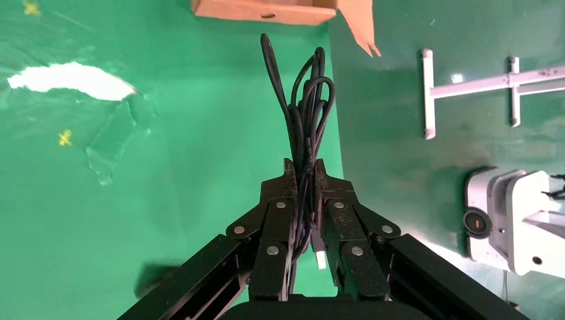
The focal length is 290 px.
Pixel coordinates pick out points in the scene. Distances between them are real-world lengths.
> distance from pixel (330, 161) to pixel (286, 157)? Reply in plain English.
About 7.5 centimeters, straight-line.
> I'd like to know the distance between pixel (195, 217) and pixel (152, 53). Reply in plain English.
~19.5 centimeters
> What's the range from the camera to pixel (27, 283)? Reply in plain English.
The depth is 28.2 centimeters.
